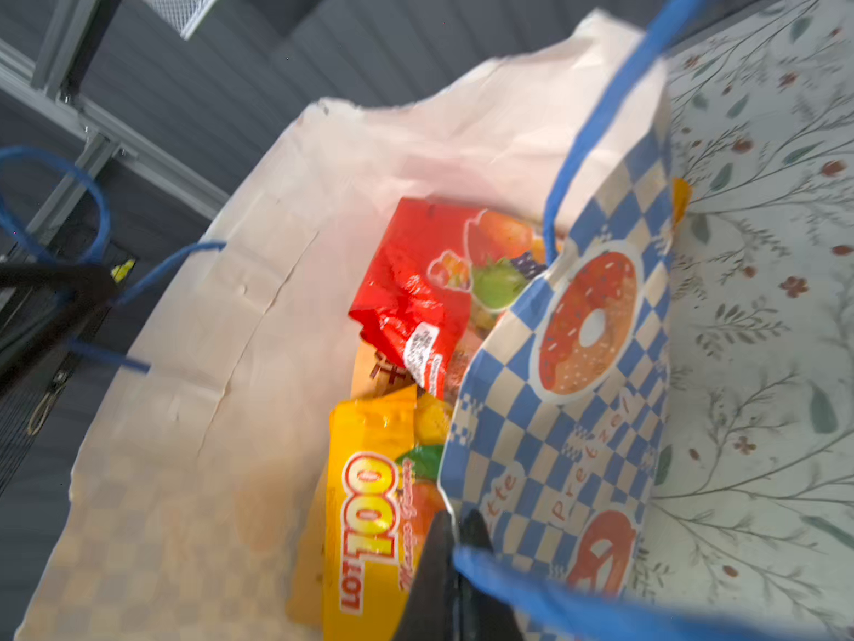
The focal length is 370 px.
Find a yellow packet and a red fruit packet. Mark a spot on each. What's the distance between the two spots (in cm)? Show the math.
Yellow packet: at (385, 503), depth ≈ 19.5 cm
Red fruit packet: at (457, 261), depth ≈ 19.9 cm
Offset across the image ≈ 12.6 cm
Depth offset = 19.9 − 19.5 = 0.4 cm
Straight-line distance = √(offset across the image² + depth offset²) = √(12.6² + 0.4²) = 12.6 cm
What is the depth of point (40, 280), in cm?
15.8
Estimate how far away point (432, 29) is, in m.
0.500
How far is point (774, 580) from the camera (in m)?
0.234
